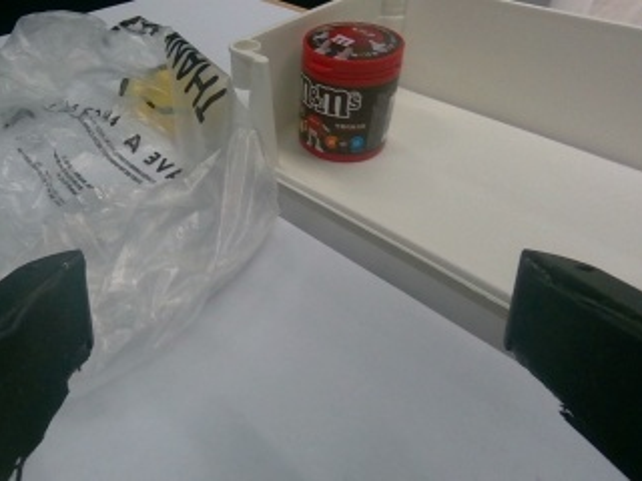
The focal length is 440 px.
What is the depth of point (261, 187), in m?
0.233
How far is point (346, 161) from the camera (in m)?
0.305
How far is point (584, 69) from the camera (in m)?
0.294
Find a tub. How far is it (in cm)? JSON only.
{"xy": [352, 91], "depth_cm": 26.7}
